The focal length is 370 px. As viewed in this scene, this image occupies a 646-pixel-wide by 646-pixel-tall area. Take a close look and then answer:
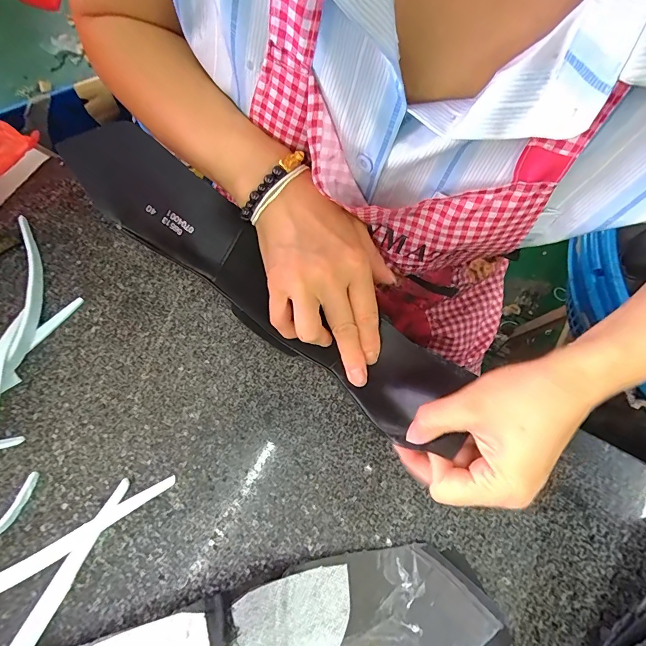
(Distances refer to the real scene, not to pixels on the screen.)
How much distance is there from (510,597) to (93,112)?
1.05 m

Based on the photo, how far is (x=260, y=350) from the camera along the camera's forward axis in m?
0.30

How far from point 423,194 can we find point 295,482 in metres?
0.23

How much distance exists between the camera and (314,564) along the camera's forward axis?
24.6 cm

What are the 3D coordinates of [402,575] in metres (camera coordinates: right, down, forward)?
(0.053, 0.167, 0.247)

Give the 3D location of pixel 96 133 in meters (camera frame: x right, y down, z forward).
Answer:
(-0.137, -0.115, 0.226)

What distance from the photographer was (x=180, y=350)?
29.6 cm

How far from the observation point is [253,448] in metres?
0.28

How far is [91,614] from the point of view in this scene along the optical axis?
0.787 ft

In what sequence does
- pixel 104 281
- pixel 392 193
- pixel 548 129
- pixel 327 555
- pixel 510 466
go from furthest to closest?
pixel 104 281
pixel 392 193
pixel 327 555
pixel 510 466
pixel 548 129

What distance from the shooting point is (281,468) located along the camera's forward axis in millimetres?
272

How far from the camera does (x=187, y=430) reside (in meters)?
0.28

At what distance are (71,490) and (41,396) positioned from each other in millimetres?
74

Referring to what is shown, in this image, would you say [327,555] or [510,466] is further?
[327,555]

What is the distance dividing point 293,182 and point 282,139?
1.55 inches

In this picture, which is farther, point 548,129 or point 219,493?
point 219,493

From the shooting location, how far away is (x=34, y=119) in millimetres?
749

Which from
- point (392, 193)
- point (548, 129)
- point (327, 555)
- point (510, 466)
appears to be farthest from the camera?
point (392, 193)

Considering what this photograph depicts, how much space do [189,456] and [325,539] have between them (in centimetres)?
11.3

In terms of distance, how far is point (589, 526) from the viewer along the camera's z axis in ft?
0.88

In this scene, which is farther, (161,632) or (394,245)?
(394,245)

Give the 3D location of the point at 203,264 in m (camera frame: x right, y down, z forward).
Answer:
(-0.087, -0.042, 0.271)

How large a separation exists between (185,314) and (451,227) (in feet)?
0.71
